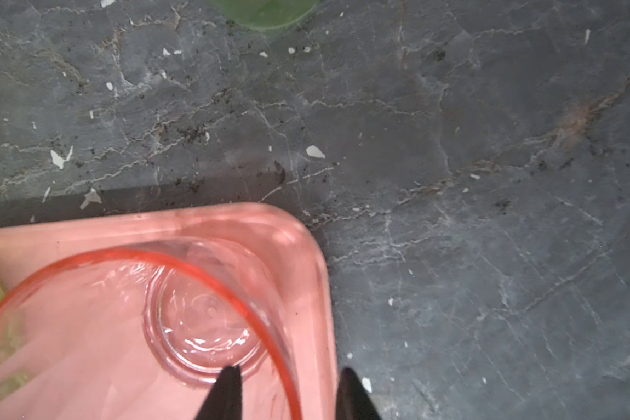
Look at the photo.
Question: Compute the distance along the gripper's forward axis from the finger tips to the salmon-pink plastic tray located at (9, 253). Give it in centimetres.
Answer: Roughly 8.3 cm

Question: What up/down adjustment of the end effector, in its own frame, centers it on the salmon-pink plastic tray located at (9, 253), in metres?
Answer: Down by 0.026 m

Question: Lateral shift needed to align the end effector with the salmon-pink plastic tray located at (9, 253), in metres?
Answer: Left by 0.133 m

